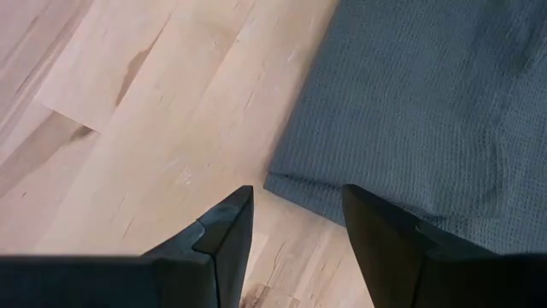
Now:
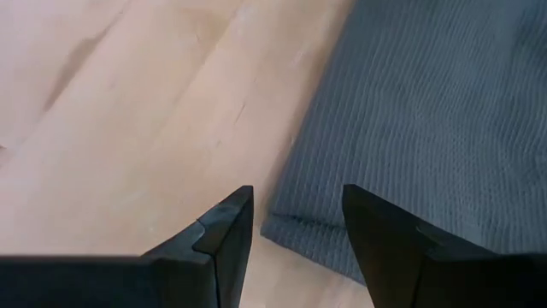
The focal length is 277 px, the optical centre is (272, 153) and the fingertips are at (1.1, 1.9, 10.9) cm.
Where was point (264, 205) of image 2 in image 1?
[267, 166]
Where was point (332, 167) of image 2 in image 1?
[313, 140]
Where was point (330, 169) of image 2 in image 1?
[312, 142]
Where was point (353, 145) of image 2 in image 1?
[330, 124]
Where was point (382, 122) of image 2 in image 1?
[353, 106]
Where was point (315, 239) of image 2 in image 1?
[302, 191]
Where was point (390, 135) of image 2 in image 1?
[359, 115]
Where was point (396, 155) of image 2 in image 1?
[363, 130]
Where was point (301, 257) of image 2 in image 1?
[293, 203]
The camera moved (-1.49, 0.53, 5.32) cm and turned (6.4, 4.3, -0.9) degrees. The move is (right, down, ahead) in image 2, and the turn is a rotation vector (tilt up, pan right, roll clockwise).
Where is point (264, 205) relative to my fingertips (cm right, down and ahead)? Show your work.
Same point in image 1: (267, 166)
Lens distortion: small
With the camera's turn undone = (267, 166) rotated by (-6.4, -4.3, 0.9) degrees = (245, 197)
Shift in x = 245 - 264 = -19 px
Pixels from centre = 245 - 272 = -27 px
Depth = (focal length * move right - pixels from centre * move ahead) / shift = (277 * (-1.49) - (-27) * 5.32) / (-19) = (-412.73 - (-143.64)) / (-19) = -269.09 / (-19) = 14.2 cm
Right of the camera = (x - centre x) * depth / focal length = (264 - 272) * 14.2 / 277 = -0.4 cm
Down from the camera = (y - centre y) * depth / focal length = (205 - 153) * 14.2 / 277 = 2.7 cm
Offset = (right, down, depth) - fingertips = (-0.4, 2.7, 14.2) - (1.1, 1.9, 10.9) = (-1.5, 0.8, 3.3) cm
Is that point where the fingertips would close? no
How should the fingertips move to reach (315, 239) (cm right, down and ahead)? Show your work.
Same point in image 1: (302, 191)
Lens distortion: small
With the camera's turn undone = (302, 191) rotated by (-6.4, -4.3, 0.9) degrees = (281, 223)
Shift in x = 281 - 315 = -34 px
Pixels from centre = 281 - 272 = 9 px
Depth = (focal length * move right - pixels from centre * move ahead) / shift = (277 * (-1.49) - 9 * 5.32) / (-34) = (-412.73 - 47.88) / (-34) = -460.61 / (-34) = 13.5 cm
Right of the camera = (x - centre x) * depth / focal length = (315 - 272) * 13.5 / 277 = 2.1 cm
Down from the camera = (y - centre y) * depth / focal length = (239 - 153) * 13.5 / 277 = 4.2 cm
Offset = (right, down, depth) - fingertips = (2.1, 4.2, 13.5) - (1.1, 1.9, 10.9) = (1.0, 2.3, 2.6) cm
Is that point where the fingertips would close? no
